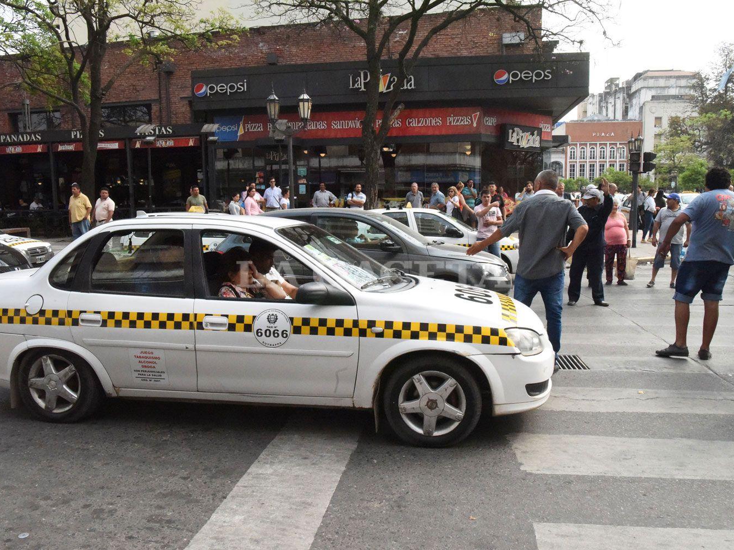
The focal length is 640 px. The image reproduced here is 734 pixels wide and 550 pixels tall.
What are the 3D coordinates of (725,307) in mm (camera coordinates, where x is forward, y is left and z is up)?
(9667, -5487, -505)

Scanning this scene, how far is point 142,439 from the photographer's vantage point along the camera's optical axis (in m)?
4.51

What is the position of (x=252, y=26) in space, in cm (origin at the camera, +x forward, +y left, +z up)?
(2995, 537, 1169)

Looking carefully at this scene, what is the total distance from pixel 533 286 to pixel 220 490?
3.55 meters

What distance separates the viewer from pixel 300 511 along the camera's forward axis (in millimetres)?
3457

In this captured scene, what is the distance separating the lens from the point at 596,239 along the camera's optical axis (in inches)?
390

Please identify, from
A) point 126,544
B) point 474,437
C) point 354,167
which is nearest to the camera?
point 126,544

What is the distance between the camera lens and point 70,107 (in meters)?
31.8

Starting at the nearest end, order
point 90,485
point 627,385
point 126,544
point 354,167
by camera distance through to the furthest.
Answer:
1. point 126,544
2. point 90,485
3. point 627,385
4. point 354,167

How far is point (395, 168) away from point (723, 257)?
20.3m

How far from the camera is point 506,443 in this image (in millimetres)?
4384

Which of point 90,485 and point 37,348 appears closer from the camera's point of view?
point 90,485

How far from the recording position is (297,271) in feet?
15.3

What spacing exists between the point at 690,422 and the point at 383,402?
239 centimetres

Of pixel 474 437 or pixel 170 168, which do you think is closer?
pixel 474 437

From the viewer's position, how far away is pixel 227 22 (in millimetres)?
21929

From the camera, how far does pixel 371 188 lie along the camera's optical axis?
17.9 metres

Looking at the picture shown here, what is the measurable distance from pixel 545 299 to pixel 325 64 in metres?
21.1

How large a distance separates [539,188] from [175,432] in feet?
13.1

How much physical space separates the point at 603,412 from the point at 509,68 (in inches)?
829

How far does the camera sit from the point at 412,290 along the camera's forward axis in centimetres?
462

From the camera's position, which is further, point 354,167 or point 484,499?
point 354,167

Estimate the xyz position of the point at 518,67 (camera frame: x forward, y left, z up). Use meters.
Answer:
(23.77, -5.67, 7.77)
